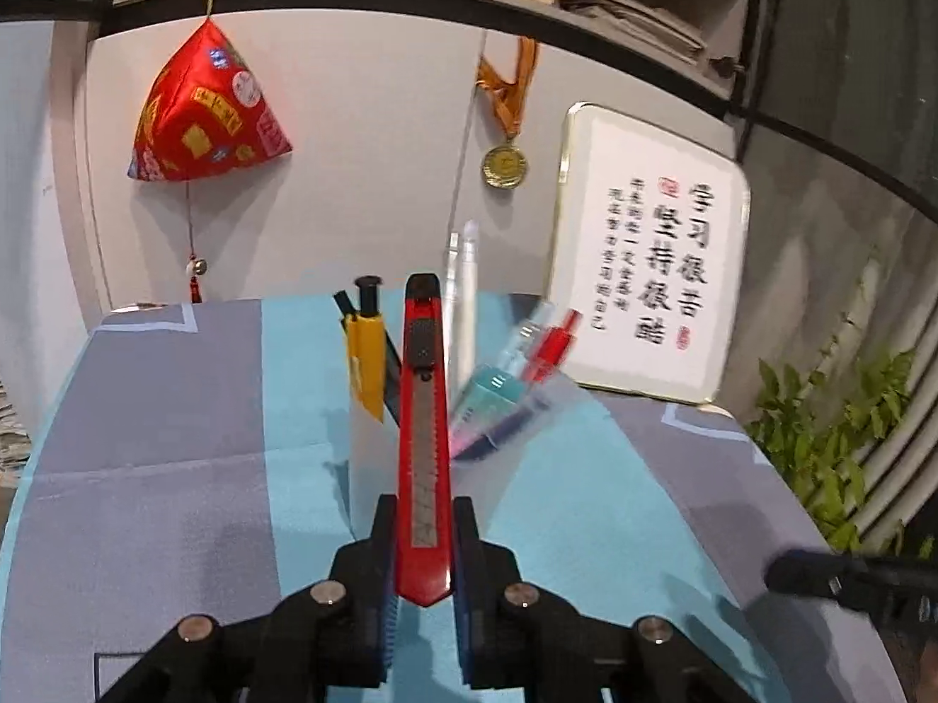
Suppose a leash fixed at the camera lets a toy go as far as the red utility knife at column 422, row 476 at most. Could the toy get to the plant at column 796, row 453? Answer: No.
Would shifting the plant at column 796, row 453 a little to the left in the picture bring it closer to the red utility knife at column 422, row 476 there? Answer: Yes.
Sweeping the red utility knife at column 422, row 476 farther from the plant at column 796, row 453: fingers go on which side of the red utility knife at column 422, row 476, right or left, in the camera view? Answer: Right.
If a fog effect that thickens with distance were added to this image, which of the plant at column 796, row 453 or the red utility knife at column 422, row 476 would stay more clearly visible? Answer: The red utility knife.
